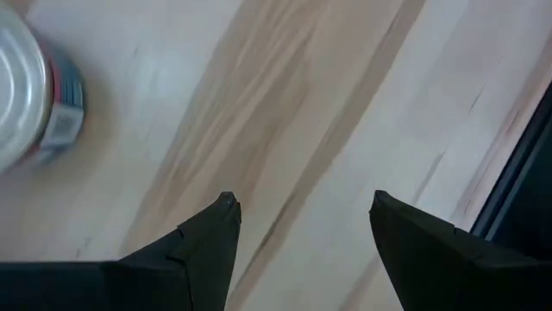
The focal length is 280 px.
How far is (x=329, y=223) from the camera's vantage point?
19.2cm

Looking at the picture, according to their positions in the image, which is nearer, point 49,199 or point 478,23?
point 49,199

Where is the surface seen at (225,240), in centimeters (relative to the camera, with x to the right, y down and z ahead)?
(-1.6, 2.5, 8.5)

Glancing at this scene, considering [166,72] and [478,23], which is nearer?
[166,72]

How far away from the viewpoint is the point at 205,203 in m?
0.173

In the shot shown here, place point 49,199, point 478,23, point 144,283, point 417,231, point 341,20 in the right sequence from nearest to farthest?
point 144,283 → point 417,231 → point 49,199 → point 341,20 → point 478,23

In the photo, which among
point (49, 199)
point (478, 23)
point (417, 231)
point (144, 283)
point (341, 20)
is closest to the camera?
point (144, 283)

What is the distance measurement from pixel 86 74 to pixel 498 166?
295 millimetres

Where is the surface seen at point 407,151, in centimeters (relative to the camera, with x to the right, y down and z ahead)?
(9.3, -0.5, 20.1)

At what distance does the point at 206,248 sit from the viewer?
6.9cm

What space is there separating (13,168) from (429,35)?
0.893 feet

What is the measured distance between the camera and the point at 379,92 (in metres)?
0.193

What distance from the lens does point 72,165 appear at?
15.6 cm

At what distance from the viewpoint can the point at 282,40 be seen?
0.578 feet

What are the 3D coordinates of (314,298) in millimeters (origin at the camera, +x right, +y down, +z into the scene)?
(25, 98, 193)

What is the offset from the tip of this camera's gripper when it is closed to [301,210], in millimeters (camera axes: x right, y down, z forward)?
(5, 16, 77)

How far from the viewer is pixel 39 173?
0.501 feet

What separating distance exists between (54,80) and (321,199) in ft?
0.526

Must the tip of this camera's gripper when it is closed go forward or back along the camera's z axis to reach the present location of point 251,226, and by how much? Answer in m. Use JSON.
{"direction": "forward", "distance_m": 0.071}

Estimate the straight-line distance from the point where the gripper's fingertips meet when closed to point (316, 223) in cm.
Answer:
8.6

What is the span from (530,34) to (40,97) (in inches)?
12.70

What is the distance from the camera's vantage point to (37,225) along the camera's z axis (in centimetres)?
15.4

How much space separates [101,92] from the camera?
15.7cm

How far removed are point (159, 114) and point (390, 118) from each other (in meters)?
0.152

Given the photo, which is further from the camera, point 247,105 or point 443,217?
point 443,217

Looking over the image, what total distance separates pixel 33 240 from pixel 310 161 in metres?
0.167

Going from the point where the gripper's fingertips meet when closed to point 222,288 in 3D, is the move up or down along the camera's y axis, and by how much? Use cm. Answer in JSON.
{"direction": "down", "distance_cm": 2.0}
